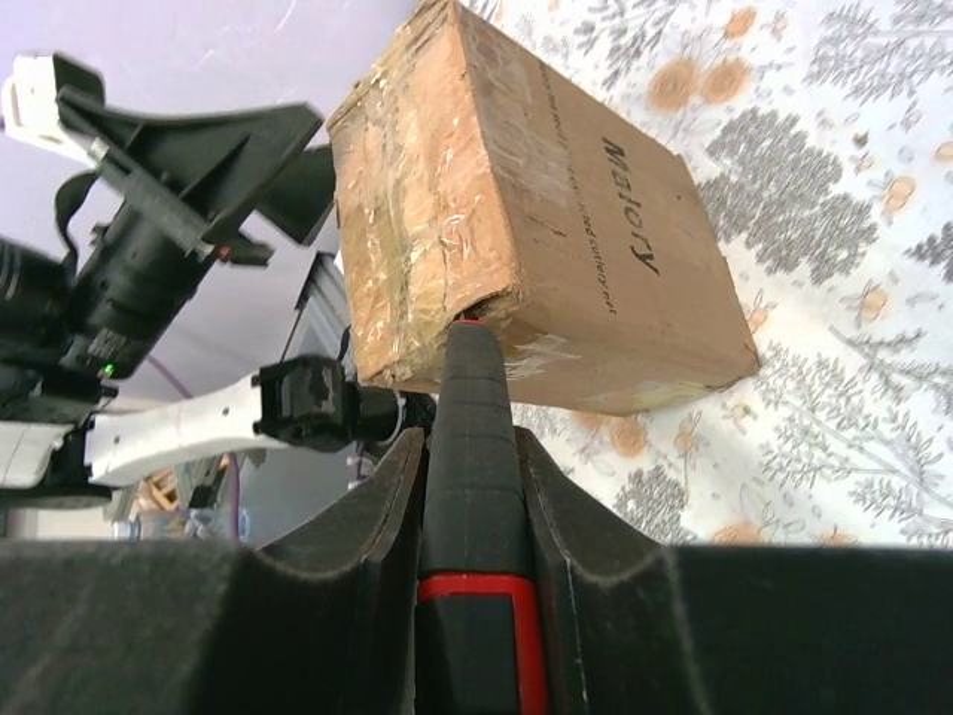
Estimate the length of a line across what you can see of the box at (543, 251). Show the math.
Real size ≈ 18.5 cm
Edge pixels: (520, 48), (561, 405)
Size in pixels = √((561 - 520)² + (405 - 48)²) = 359 px
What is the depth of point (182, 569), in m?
0.03
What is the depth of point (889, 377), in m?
0.30
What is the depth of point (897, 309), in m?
0.30
